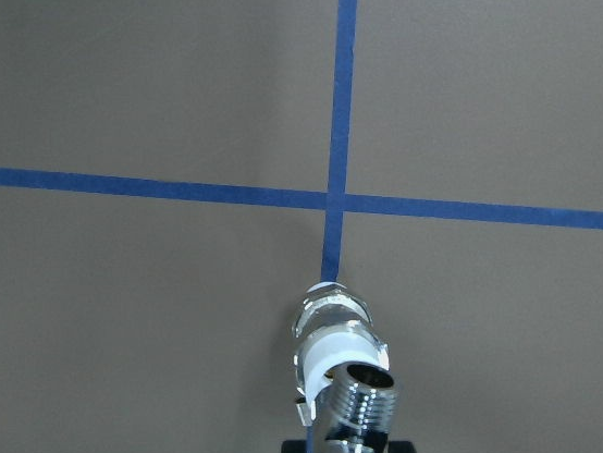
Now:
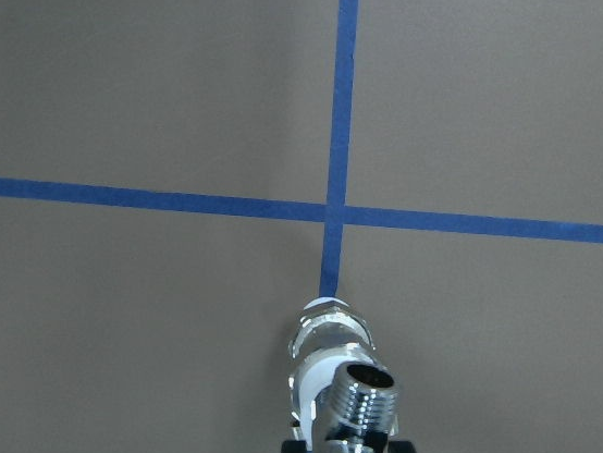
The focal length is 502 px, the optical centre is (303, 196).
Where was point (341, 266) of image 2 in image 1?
[341, 252]
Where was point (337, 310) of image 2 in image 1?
[339, 293]
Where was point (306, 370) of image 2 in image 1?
[310, 346]
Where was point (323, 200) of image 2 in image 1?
[324, 189]
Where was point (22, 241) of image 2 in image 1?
[34, 229]
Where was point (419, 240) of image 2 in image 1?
[416, 226]
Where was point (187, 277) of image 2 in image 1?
[194, 263]
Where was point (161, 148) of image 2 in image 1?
[168, 139]
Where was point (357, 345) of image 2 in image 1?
[358, 322]
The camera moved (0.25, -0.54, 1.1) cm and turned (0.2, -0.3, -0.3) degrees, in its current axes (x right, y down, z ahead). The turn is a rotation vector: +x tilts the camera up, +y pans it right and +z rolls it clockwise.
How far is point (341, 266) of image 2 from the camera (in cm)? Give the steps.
Match in image 1: (341, 252)
Lens distortion: small
Without the rotation = (341, 252) rotated by (-0.2, 0.3, 0.3) degrees = (343, 254)
Parallax in y = 254 − 266 = -12 px
Pixels from centre = 254 − 196 = 58 px
Depth = (focal length × move down − pixels from centre × move ahead) / parallax = (502 × (-0.54) − 58 × 1.1) / (-12) = (-271.08 − 63.8) / (-12) = -334.88 / (-12) = 27.9 cm
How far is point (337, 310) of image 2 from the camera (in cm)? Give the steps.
Match in image 1: (339, 293)
Lens distortion: small
Without the rotation = (339, 293) rotated by (-0.2, 0.3, 0.3) degrees = (341, 295)
Parallax in y = 295 − 310 = -15 px
Pixels from centre = 295 − 196 = 99 px
Depth = (focal length × move down − pixels from centre × move ahead) / parallax = (502 × (-0.54) − 99 × 1.1) / (-15) = (-271.08 − 108.9) / (-15) = -379.98 / (-15) = 25.3 cm
